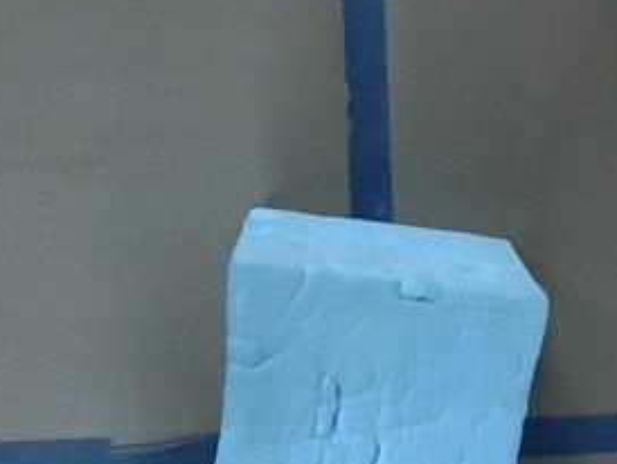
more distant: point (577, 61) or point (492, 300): Point (577, 61)
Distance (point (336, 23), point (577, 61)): 5.7 centimeters
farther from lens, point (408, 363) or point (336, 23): Point (336, 23)
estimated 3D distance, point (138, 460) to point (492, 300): 11.1 centimeters
